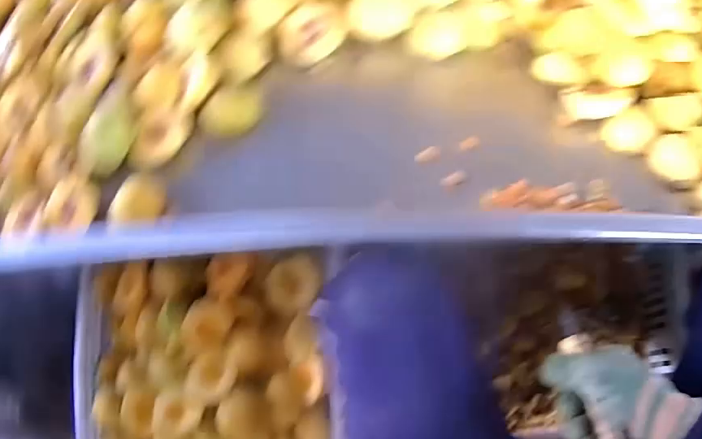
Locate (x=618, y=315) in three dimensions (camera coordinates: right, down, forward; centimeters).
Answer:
(38.8, 13.3, 64.2)

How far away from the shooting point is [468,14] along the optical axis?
18.83 inches

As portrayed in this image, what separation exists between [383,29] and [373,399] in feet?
1.23

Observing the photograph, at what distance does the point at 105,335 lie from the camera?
23.74 inches

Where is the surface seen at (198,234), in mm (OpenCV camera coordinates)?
(-154, 10, 485)

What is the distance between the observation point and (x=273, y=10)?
1.673ft

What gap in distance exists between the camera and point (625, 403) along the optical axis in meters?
0.33

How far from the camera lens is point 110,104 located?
0.48 m

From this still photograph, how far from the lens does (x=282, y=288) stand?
593mm

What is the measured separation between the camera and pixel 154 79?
1.610ft

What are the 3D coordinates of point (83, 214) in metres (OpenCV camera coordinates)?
(-0.277, -0.016, 0.462)

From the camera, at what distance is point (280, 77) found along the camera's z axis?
1.795 ft

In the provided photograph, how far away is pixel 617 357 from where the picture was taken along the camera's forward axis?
0.35 meters
